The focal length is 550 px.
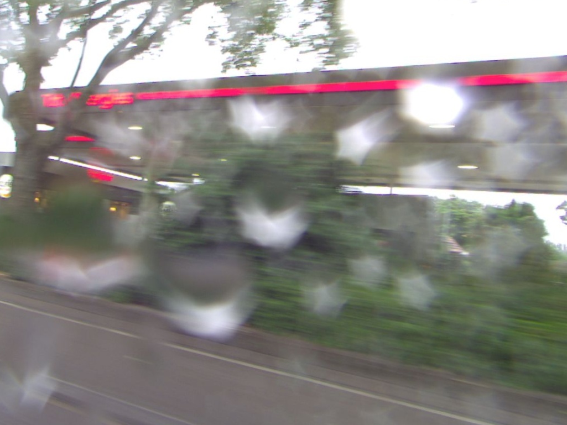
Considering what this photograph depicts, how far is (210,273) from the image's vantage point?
9.00 metres

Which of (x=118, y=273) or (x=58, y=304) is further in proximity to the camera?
(x=118, y=273)

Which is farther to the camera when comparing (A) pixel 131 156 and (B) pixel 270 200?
(A) pixel 131 156

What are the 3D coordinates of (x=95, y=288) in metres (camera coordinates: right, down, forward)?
(-3.40, 1.34, 9.51)

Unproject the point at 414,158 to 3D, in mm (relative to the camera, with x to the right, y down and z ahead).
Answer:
(5002, -1993, 22573)

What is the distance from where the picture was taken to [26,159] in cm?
1575

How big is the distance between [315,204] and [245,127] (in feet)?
6.96

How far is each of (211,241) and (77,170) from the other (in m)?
25.9

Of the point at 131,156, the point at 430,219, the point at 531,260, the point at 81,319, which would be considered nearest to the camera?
the point at 81,319

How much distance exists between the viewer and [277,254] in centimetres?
916

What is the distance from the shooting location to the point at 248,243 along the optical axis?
9.25m

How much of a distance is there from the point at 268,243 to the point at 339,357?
2.70m

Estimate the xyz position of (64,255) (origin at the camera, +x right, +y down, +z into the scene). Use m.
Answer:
(-4.08, 0.75, 9.74)

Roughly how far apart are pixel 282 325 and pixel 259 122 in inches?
135

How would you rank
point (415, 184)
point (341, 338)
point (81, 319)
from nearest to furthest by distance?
point (81, 319), point (341, 338), point (415, 184)

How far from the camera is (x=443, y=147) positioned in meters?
19.7

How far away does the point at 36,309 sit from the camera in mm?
7636

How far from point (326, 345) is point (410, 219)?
1290cm

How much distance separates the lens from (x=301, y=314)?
8.08m

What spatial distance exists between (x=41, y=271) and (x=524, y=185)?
73.2 ft

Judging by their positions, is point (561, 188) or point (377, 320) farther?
point (561, 188)

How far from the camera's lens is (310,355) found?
7.73 meters

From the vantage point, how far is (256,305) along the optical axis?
8.48 m
